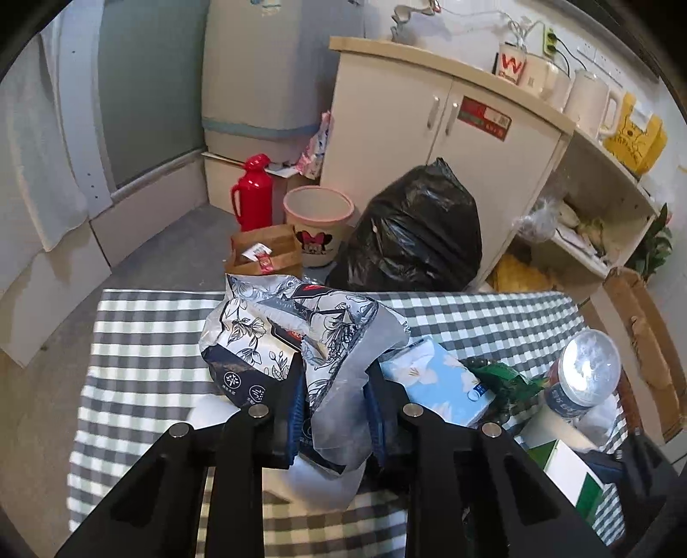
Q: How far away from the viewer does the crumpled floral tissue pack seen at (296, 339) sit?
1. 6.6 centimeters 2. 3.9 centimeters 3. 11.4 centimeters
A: 3. 11.4 centimeters
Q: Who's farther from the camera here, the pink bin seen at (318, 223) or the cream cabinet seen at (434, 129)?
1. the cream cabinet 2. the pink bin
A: 2. the pink bin
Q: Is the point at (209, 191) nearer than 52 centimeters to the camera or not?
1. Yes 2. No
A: 2. No
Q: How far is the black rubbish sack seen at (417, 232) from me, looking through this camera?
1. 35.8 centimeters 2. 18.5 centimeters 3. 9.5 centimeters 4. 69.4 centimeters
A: 4. 69.4 centimeters
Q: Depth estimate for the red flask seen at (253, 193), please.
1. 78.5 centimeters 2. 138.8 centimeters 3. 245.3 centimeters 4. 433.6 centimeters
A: 1. 78.5 centimeters
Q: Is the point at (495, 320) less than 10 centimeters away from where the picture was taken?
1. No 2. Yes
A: 1. No
